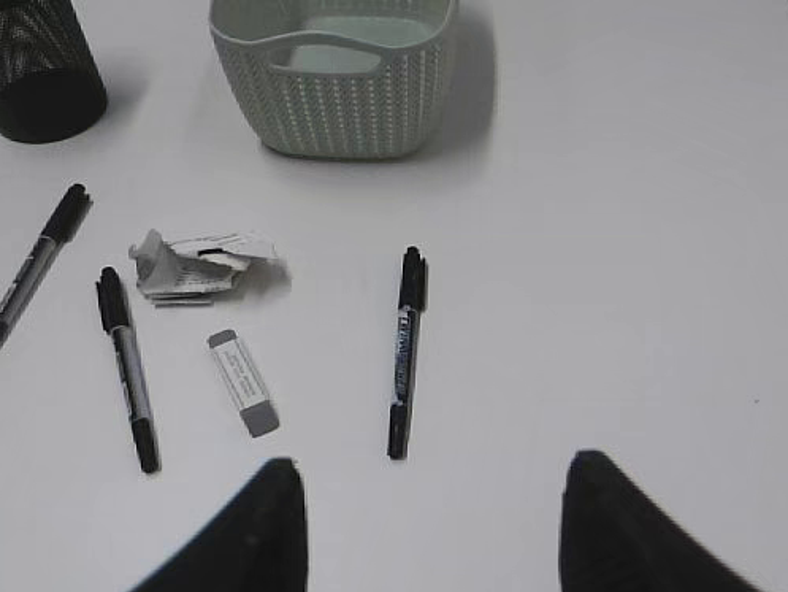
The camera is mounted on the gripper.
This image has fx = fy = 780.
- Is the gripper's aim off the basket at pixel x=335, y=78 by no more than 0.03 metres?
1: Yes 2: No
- 2
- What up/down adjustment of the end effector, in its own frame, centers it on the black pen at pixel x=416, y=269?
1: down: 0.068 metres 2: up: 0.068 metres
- 1
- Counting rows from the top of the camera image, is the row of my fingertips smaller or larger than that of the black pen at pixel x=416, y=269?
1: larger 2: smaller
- 1
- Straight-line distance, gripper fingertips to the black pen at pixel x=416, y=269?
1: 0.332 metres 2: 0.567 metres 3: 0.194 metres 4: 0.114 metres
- 1
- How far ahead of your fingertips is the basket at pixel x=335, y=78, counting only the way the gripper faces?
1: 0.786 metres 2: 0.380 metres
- 2
